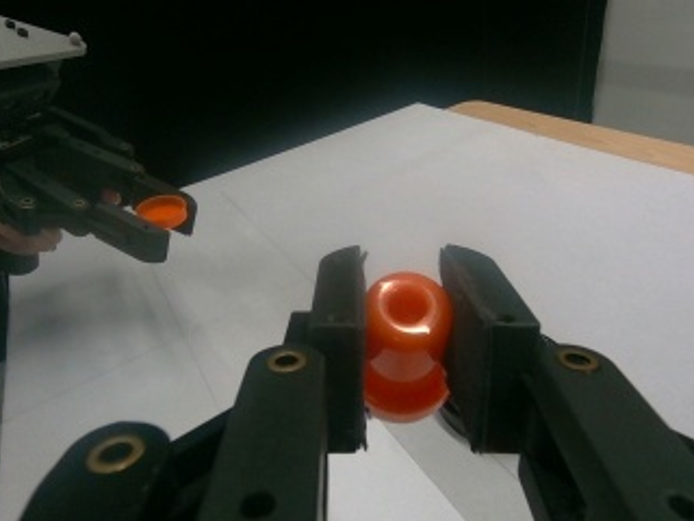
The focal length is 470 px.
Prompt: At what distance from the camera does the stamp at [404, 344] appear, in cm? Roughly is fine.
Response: About 8 cm

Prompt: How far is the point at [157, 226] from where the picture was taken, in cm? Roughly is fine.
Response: About 25 cm

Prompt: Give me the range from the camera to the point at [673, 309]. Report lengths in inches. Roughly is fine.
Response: About 10 in

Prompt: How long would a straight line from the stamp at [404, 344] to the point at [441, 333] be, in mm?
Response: About 7 mm

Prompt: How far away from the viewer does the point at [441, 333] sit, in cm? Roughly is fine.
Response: About 8 cm

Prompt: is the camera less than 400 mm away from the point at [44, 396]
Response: Yes

